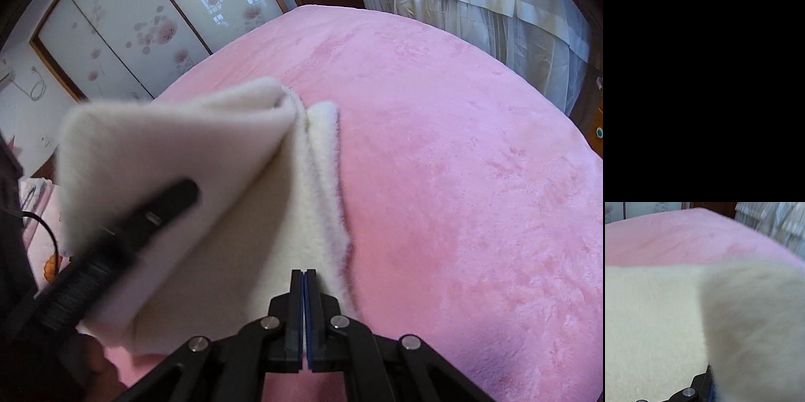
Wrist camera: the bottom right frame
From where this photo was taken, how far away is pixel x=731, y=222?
726 mm

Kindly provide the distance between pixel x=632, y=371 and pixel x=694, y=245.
379 mm

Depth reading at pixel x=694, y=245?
438 mm

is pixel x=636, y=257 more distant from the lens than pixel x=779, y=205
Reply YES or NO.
NO

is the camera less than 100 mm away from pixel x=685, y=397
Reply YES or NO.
YES

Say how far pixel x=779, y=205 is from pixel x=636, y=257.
1159 mm

